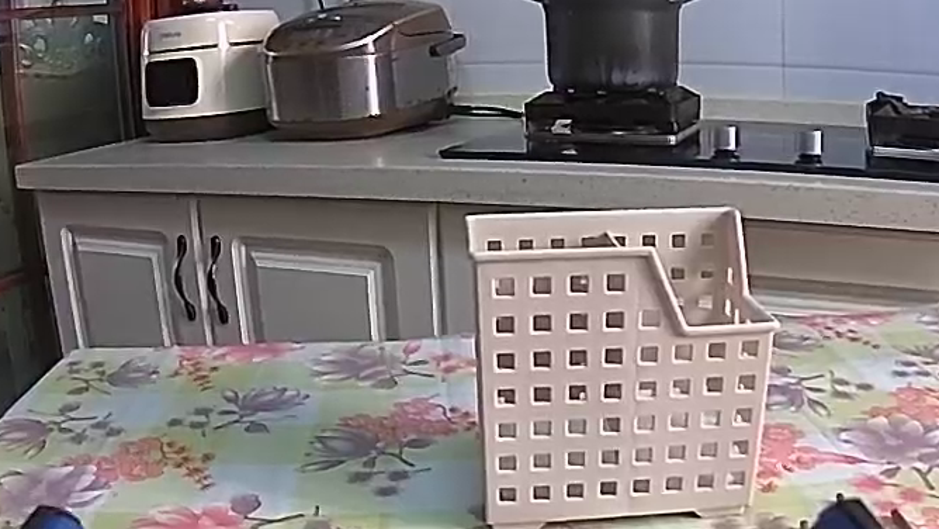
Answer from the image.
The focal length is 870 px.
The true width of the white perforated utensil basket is 5.7 inches.
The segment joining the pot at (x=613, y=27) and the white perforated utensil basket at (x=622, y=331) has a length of 31.8 inches.
